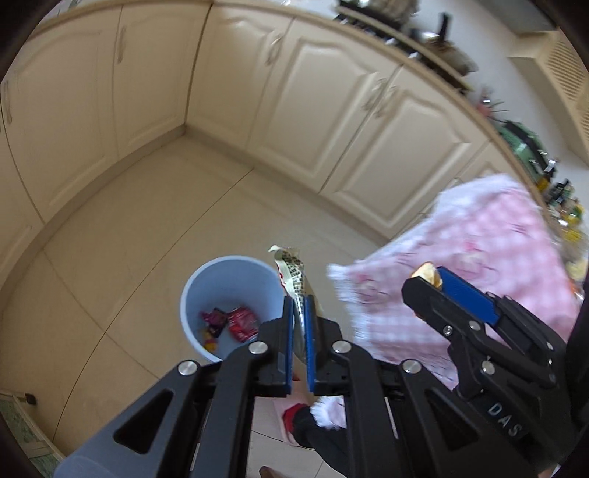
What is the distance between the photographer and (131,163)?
0.80 m

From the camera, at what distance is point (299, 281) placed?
0.14 m

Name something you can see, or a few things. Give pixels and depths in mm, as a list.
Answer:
- pink checked cloth (490, 250): 179 mm
- light blue trash bin (206, 283): 503 mm
- green snack wrapper (293, 270): 146 mm

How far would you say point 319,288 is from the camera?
2.766 feet

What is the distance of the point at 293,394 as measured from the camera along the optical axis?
0.53 m

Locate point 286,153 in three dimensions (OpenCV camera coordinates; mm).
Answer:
(-44, -403, 931)

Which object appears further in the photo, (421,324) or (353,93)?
(353,93)

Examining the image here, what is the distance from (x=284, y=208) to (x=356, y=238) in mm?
373

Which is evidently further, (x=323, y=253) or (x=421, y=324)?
(x=323, y=253)

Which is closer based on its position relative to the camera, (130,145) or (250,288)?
(250,288)

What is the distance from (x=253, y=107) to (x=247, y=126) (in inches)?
3.95

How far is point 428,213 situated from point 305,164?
572mm

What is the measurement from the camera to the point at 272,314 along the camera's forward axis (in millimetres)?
586

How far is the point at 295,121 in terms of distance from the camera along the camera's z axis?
0.81 meters

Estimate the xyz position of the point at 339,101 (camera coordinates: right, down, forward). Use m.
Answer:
(0.154, -0.520, 0.685)

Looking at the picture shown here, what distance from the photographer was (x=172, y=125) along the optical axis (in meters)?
0.90

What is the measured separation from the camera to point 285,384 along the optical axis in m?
0.07

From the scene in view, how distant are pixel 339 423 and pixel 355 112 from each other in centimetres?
89.1
